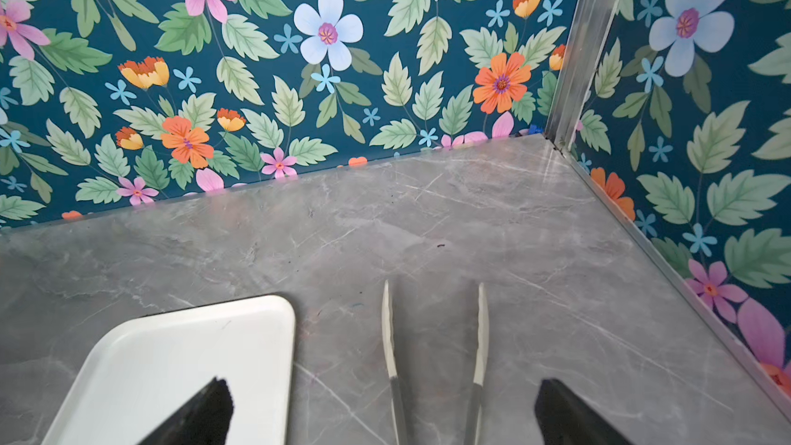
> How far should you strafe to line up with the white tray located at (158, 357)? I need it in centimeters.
Roughly 23.2 cm to the left.
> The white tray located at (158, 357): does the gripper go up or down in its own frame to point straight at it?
Shift down.
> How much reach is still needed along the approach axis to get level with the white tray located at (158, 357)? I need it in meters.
0.170 m along the approach axis.
